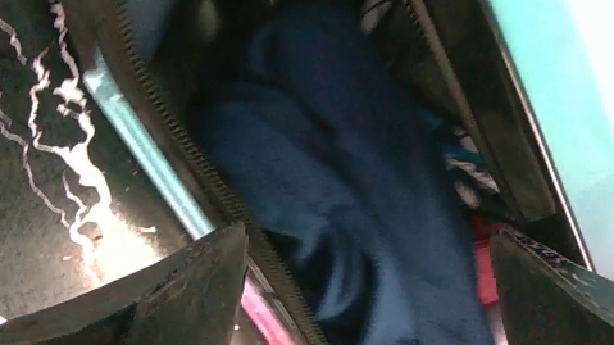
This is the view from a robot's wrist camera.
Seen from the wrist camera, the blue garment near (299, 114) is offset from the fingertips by 1 inch left.
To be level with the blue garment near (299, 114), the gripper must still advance 2 inches.
